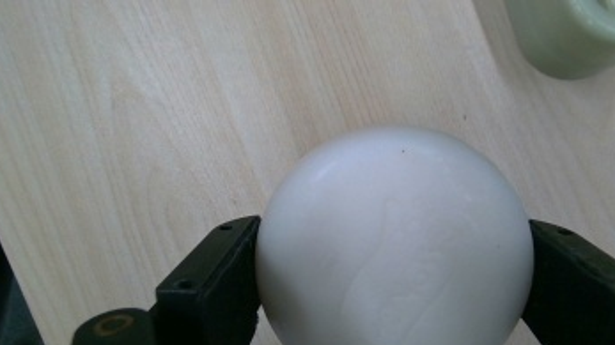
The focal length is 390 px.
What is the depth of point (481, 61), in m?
0.146
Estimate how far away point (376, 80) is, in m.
0.147
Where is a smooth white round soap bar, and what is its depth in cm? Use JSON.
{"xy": [396, 248], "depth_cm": 7.7}
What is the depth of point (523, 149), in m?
0.147
